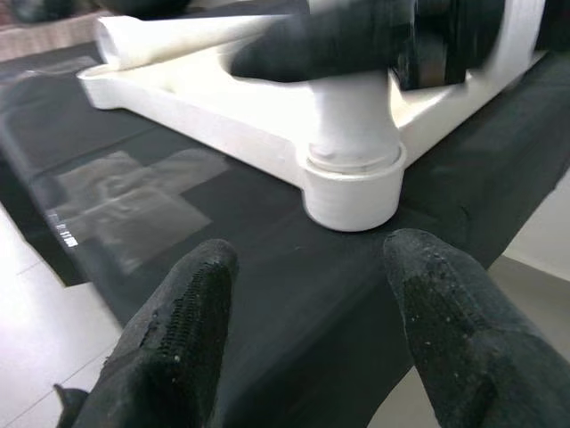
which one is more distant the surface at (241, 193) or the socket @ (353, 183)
The surface at (241, 193).

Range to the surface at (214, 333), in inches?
3.0 inches.

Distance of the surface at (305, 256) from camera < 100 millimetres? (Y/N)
N.

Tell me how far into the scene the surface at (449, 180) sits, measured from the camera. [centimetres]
21.3 centimetres.

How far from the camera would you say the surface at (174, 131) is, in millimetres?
312 millimetres.

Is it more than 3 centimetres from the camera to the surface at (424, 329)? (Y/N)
Y.

